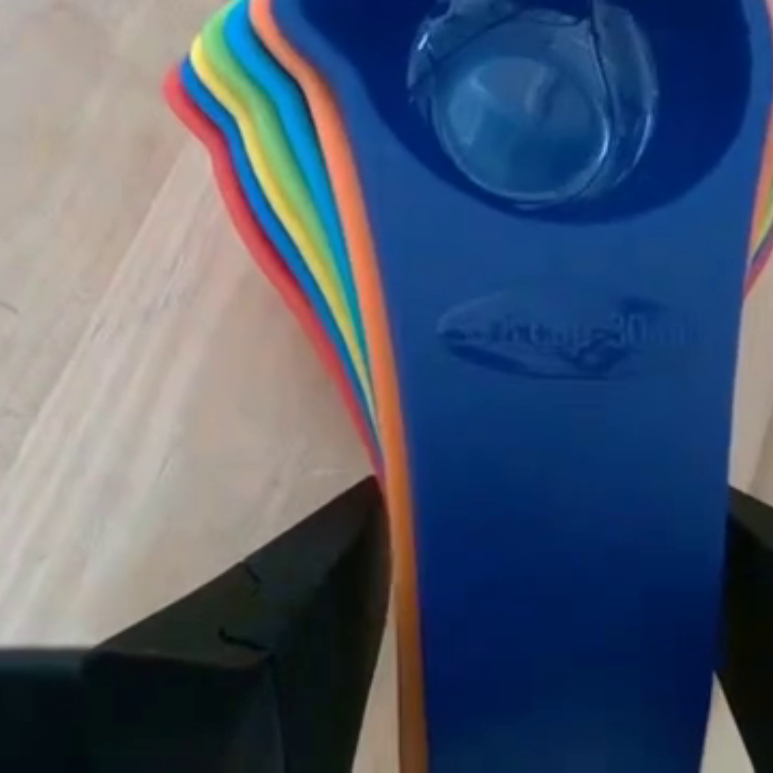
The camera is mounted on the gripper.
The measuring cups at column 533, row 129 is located 0.057 m from the end effector's fingertips.
